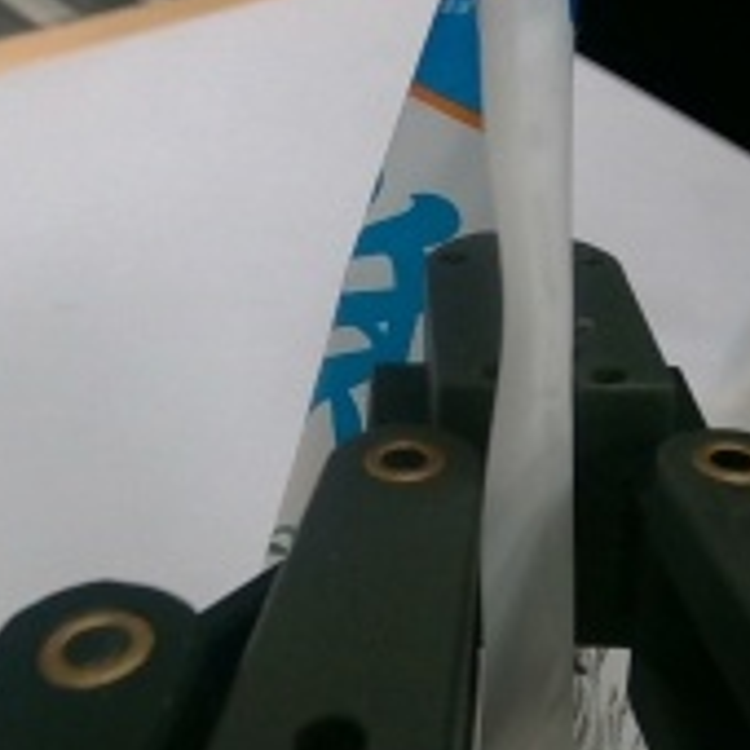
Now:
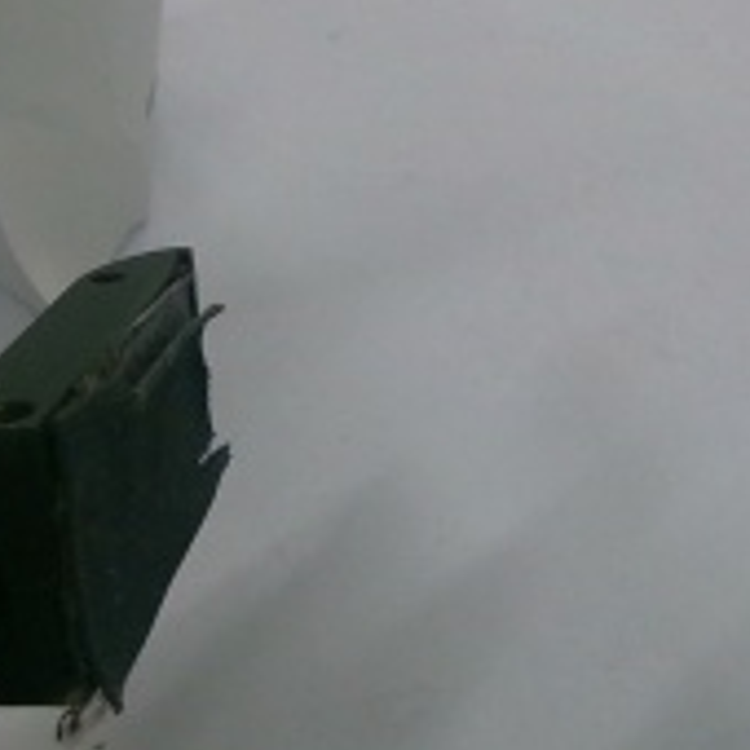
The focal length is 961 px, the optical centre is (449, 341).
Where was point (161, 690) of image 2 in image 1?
out of view
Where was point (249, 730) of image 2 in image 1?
out of view
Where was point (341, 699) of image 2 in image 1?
out of view
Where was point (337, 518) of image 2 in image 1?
out of view
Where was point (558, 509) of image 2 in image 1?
out of view
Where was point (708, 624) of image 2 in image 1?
out of view
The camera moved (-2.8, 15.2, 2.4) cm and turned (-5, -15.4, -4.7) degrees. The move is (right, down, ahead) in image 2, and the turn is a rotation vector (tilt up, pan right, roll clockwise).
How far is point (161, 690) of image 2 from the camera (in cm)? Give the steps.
In image 1: out of view, so can't triangulate
Estimated depth ≈ 11.7 cm
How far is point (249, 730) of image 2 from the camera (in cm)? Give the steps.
In image 1: out of view, so can't triangulate
Estimated depth ≈ 11.5 cm
